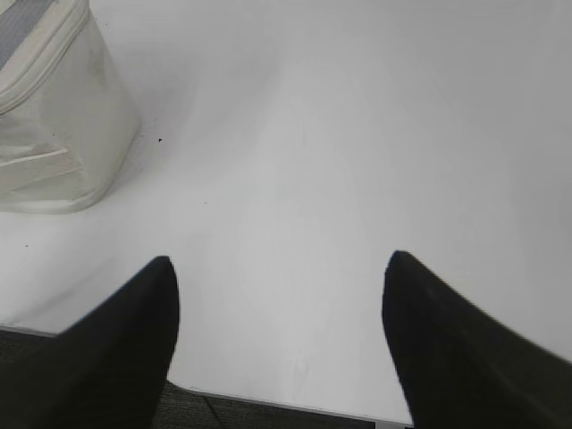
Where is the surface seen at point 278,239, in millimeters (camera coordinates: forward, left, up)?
(375, 8, -35)

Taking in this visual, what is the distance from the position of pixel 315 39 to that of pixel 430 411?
1.552ft

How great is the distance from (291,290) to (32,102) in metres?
0.227

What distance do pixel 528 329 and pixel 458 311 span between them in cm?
29.5

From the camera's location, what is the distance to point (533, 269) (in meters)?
0.356

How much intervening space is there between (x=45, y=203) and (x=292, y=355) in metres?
0.245

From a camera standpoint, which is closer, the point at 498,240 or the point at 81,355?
the point at 81,355

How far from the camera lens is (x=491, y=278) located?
35.3 centimetres

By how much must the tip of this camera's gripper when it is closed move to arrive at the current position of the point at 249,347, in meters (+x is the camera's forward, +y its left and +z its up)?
(0.208, 0.027, -0.086)

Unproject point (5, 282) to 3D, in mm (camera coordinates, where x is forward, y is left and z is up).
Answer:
(360, 230, -69)

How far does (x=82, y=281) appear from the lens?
359 mm

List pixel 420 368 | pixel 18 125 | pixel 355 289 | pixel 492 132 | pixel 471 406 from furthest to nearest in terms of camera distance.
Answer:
1. pixel 492 132
2. pixel 355 289
3. pixel 18 125
4. pixel 420 368
5. pixel 471 406

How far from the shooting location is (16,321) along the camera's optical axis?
343 millimetres

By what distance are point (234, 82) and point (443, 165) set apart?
23.2 cm

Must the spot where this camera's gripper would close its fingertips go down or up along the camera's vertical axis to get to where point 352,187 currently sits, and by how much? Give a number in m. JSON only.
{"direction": "up", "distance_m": 0.035}

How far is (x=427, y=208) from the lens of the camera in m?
0.387

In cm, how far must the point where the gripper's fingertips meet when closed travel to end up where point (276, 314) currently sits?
23.0

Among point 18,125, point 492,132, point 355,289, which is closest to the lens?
point 18,125

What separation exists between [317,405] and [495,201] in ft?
0.757

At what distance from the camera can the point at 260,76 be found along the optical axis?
18.81 inches

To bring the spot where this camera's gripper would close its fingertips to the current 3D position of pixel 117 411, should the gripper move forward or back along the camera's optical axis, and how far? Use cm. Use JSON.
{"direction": "back", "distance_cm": 4.2}

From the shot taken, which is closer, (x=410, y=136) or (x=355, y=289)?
(x=355, y=289)

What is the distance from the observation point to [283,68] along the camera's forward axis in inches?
19.04

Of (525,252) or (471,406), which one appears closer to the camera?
(471,406)

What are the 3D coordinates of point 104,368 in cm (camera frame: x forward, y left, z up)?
(7.3, 3.0, -2.8)

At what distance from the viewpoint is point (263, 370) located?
0.320 m

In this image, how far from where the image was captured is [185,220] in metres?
0.387
